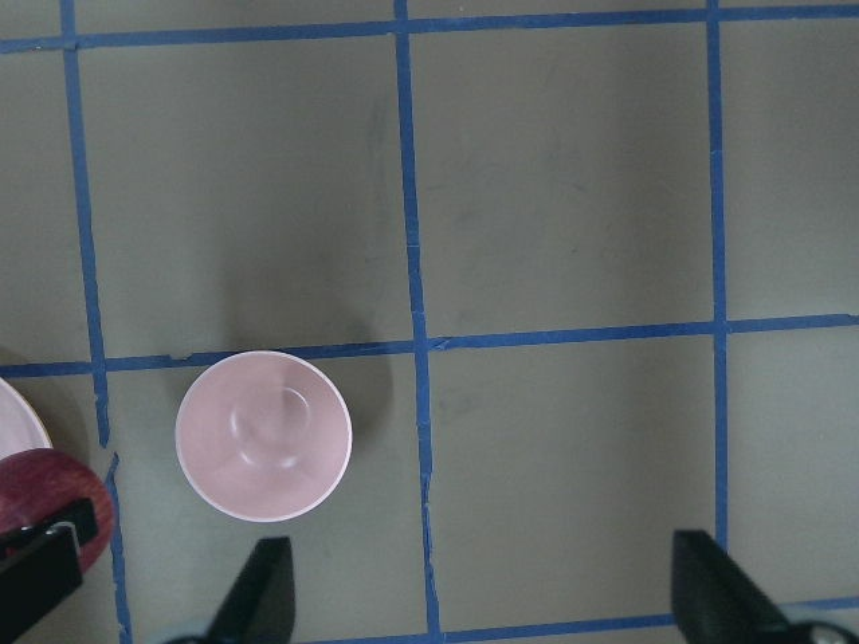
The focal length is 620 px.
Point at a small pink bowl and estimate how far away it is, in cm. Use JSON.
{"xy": [263, 423], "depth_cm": 48.4}
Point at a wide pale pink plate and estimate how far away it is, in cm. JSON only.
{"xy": [22, 430], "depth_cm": 46.6}
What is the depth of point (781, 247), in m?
0.489
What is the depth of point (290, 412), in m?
0.485
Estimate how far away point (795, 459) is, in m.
0.504
